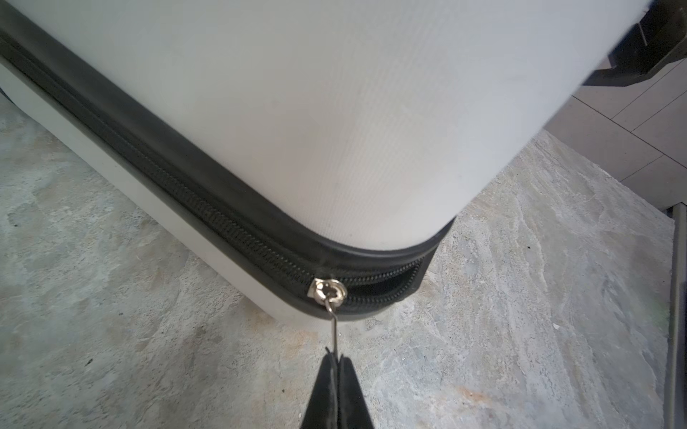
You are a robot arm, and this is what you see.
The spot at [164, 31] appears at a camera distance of 67 mm.
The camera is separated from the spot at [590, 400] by 214 mm.
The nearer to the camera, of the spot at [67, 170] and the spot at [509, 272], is the spot at [67, 170].
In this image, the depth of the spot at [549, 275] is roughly 281 mm.
